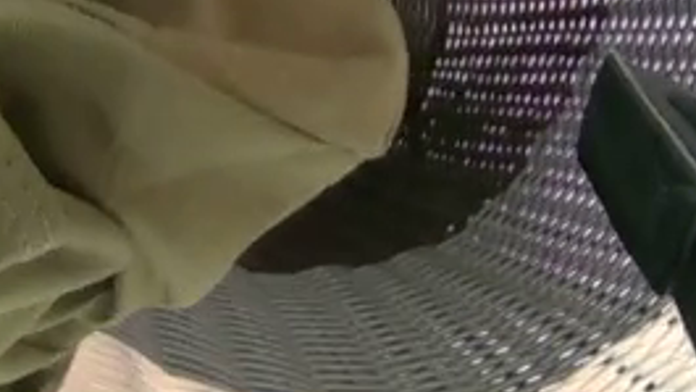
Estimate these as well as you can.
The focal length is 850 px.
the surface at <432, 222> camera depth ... 21.9 inches.
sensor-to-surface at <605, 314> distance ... 16.7 inches.
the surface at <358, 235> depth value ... 21.9 inches.
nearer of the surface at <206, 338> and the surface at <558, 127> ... The surface at <206, 338>.
